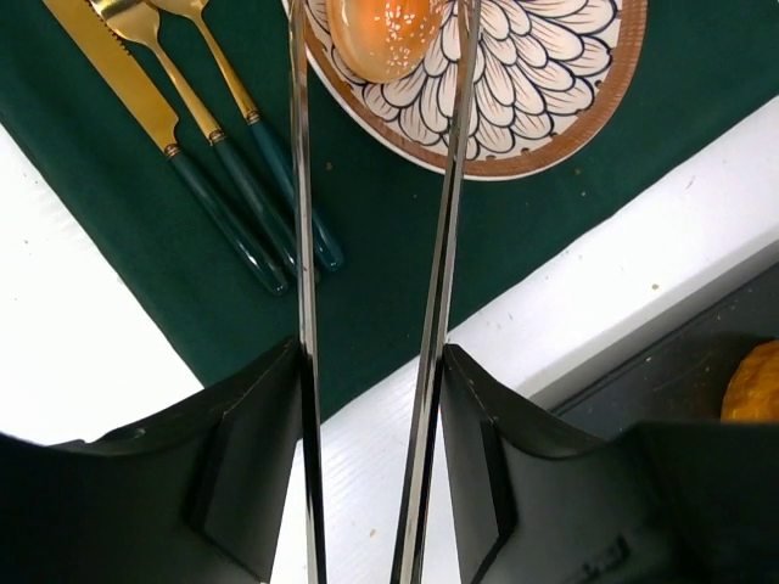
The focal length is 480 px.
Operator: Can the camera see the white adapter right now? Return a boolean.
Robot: False
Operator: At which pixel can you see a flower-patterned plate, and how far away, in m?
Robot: (547, 84), 0.27 metres
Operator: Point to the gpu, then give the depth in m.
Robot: Not visible
